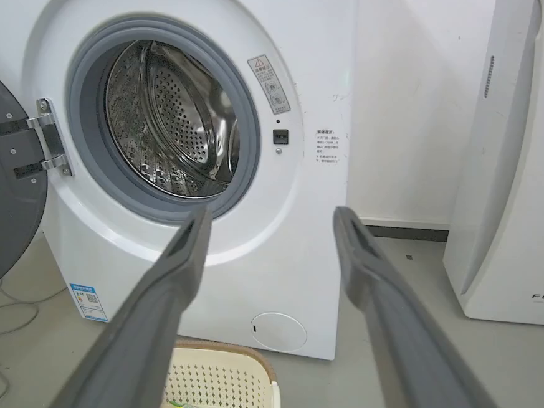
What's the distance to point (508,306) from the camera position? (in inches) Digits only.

26.6

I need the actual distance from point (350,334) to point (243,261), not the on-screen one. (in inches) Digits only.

13.6

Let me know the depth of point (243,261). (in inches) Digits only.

21.5

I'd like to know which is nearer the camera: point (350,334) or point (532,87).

point (532,87)

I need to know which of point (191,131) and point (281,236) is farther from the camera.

point (191,131)

